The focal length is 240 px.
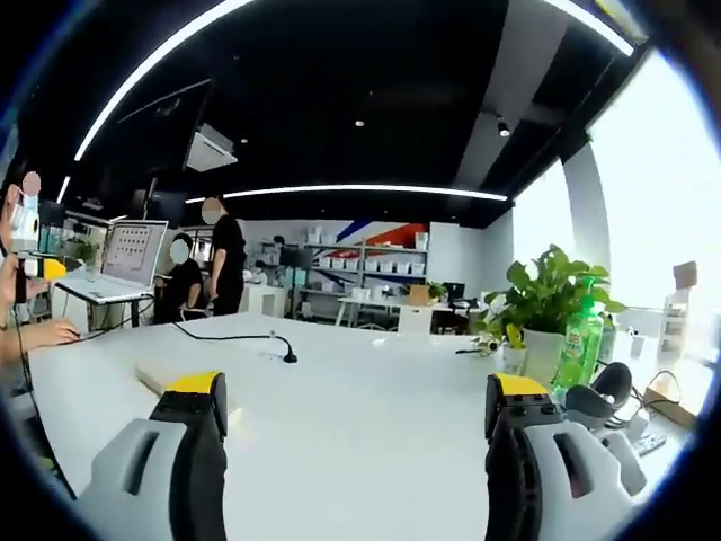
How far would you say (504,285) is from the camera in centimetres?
380.3

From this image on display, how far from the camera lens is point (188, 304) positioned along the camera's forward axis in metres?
1.75

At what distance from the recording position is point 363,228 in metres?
5.62

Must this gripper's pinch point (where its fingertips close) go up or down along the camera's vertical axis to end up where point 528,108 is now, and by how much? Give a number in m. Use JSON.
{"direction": "up", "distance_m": 1.703}

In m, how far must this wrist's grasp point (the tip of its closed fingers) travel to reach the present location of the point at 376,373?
0.47

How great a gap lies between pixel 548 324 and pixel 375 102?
2.63 meters

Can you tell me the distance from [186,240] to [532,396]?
2561 mm

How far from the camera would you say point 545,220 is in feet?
8.20

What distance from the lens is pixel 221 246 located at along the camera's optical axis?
177.5 centimetres

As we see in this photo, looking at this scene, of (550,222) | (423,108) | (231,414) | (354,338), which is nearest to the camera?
(231,414)

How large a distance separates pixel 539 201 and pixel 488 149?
1.14 metres

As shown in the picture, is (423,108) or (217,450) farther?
(423,108)

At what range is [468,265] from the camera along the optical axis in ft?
16.41

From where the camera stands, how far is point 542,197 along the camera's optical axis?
2.54m

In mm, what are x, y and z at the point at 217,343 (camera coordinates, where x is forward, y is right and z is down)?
(604, -419, 220)

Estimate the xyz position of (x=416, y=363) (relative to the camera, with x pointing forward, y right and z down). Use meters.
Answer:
(0.640, 0.172, 0.272)

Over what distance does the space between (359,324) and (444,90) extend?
4.01m

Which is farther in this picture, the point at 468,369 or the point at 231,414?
the point at 468,369

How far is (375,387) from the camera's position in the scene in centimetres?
46.6

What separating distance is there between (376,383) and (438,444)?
241 mm

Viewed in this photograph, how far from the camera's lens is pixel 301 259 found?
4.17m

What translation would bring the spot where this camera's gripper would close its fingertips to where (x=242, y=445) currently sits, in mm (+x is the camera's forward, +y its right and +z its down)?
(86, -156, 167)

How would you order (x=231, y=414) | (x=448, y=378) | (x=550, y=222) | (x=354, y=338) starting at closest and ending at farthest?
(x=231, y=414) < (x=448, y=378) < (x=354, y=338) < (x=550, y=222)

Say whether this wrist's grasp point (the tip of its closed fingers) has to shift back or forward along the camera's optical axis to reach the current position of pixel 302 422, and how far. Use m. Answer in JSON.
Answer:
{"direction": "forward", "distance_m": 0.174}

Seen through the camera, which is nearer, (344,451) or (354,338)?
(344,451)

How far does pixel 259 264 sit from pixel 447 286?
430.6cm

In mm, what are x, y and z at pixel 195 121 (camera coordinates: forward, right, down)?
(495, -498, -459)
